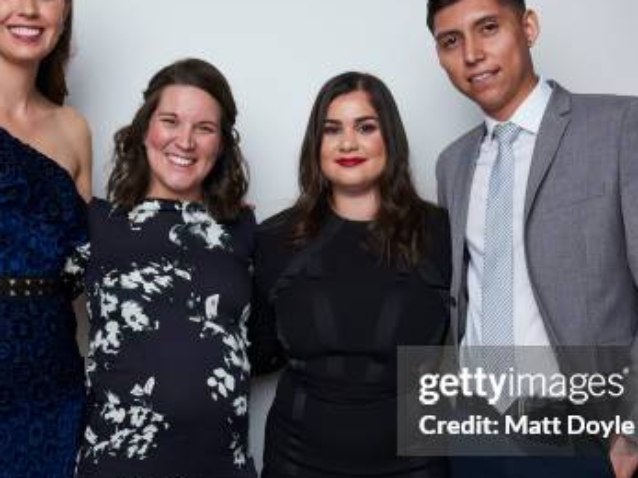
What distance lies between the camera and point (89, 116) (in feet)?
7.99

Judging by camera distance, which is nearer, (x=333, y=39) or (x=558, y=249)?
(x=558, y=249)

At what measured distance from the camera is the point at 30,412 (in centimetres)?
180

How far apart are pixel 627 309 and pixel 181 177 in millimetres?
1062

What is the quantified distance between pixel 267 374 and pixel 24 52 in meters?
1.03

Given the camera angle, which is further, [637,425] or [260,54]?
[260,54]

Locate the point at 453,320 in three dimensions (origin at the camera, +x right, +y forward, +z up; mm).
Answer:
(330, 2025, -202)

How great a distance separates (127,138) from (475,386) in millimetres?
1056

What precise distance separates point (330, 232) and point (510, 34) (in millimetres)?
620

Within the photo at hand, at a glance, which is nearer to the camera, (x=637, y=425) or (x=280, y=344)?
(x=637, y=425)

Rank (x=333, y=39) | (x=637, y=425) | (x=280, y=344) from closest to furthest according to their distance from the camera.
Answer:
(x=637, y=425) < (x=280, y=344) < (x=333, y=39)

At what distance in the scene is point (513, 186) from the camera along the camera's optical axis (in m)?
1.88

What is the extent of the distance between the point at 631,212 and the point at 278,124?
1.11m

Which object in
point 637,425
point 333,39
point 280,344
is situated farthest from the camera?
point 333,39

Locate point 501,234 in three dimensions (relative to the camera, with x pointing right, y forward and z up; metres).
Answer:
(0.41, 1.87, 0.01)

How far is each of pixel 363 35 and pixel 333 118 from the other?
0.56 meters

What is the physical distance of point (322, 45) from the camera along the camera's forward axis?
8.17 feet

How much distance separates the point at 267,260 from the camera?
205 centimetres

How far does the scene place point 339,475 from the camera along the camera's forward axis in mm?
1859

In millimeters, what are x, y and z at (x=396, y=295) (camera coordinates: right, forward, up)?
(182, 1944, -133)

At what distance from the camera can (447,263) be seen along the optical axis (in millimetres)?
2034

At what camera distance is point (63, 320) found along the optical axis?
1.89 meters

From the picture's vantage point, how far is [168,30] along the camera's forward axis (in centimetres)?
246
